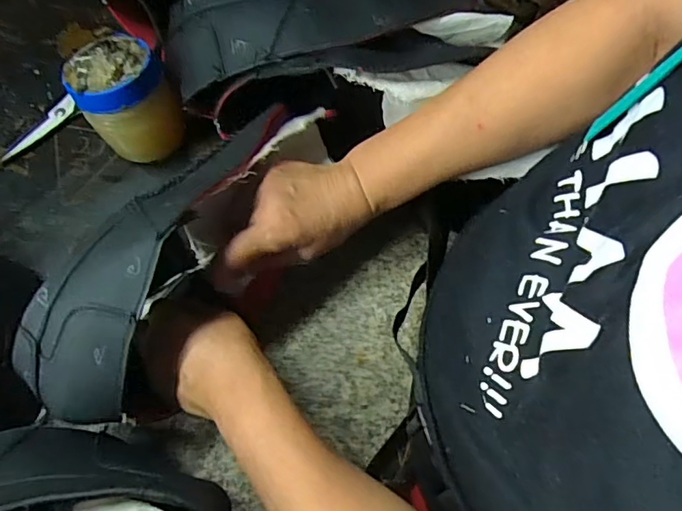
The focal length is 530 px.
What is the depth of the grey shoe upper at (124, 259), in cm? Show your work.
Edge pixels: (274, 105), (54, 420)
True size: about 27.0 cm
Size in the image = sqrt((274 - 54)^2 + (420 - 105)^2) = 384 px
Distance = focal length * true size / size in the image = 530 * 27.0 / 384 = 37.3 cm
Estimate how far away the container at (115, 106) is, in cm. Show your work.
Edge pixels: (87, 45), (173, 153)
True size: about 12.3 cm
Size in the image = sqrt((173 - 87)^2 + (153 - 45)^2) = 138 px
Distance = focal length * true size / size in the image = 530 * 12.3 / 138 = 47.2 cm
